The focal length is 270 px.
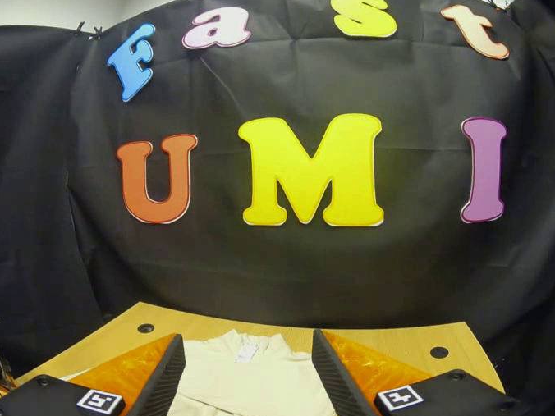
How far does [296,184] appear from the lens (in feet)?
2.172

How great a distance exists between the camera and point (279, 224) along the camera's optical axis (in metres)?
0.692

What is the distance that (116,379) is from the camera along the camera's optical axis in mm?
74

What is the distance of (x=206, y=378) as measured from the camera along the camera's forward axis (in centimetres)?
48.1

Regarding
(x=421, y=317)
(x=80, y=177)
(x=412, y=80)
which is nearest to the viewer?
(x=412, y=80)

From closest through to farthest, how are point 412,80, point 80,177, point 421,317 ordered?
point 412,80 < point 421,317 < point 80,177

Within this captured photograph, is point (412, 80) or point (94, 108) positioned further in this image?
point (94, 108)

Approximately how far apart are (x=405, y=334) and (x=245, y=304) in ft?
1.667

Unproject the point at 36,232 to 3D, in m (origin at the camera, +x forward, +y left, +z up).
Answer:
(0.625, 0.827, -0.086)

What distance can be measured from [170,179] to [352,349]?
749 mm

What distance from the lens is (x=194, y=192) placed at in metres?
0.737

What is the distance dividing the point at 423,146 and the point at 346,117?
0.689 ft

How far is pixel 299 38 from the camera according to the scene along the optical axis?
0.621m

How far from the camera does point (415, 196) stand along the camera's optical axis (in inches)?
23.59

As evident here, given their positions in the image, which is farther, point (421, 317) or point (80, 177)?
point (80, 177)

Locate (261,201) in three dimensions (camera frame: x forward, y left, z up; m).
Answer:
(0.692, 0.042, 0.020)

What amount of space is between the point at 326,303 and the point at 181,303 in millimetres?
490

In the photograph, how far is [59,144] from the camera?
70.1 cm

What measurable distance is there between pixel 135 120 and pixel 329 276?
2.667 ft

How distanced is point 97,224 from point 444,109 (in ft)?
3.860

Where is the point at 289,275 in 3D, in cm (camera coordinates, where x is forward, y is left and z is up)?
(71.3, -3.6, -21.2)

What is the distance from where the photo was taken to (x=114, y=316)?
88.4 centimetres

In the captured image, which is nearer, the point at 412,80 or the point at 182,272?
the point at 412,80
